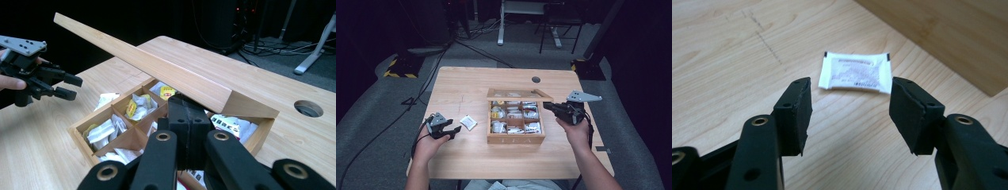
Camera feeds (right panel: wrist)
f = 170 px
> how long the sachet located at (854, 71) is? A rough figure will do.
7 centimeters
